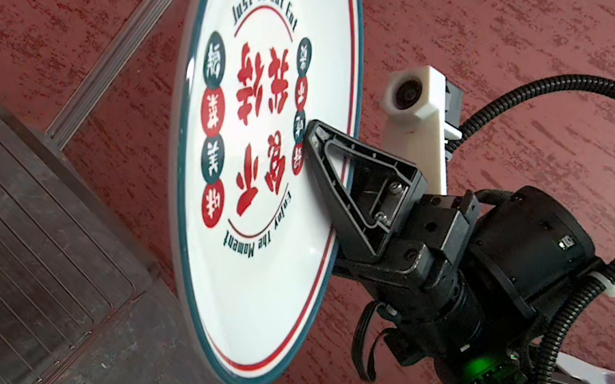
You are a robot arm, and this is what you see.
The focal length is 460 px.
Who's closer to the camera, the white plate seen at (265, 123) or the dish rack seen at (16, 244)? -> the white plate
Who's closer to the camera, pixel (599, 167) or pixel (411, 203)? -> pixel (411, 203)
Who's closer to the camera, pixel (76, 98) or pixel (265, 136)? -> pixel (265, 136)
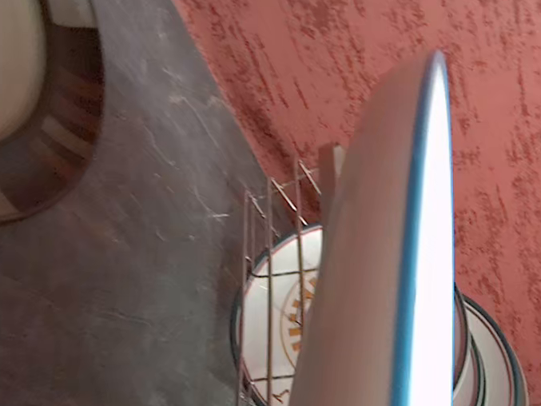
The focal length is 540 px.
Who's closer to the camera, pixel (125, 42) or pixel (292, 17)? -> pixel (125, 42)
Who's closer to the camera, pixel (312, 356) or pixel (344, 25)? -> pixel (312, 356)
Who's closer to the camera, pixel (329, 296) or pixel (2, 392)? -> pixel (329, 296)
